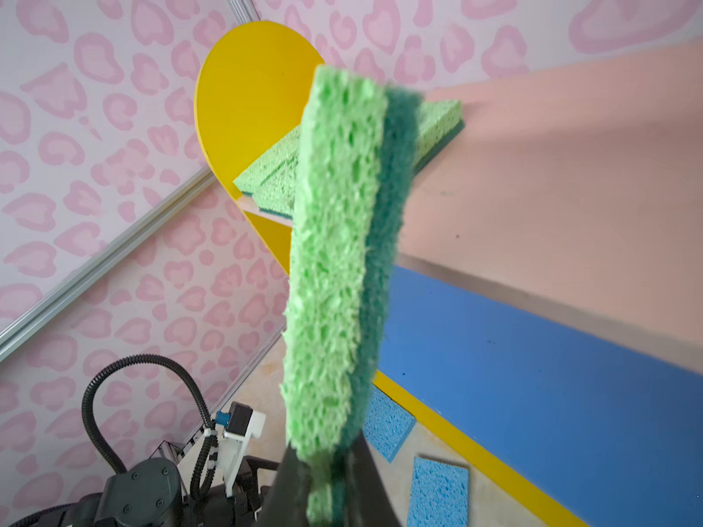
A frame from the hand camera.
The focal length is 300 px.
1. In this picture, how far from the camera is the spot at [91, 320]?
21.0 inches
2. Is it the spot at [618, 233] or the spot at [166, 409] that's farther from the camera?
the spot at [166, 409]
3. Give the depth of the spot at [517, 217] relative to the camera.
6.1 inches
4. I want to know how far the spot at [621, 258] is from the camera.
4.8 inches
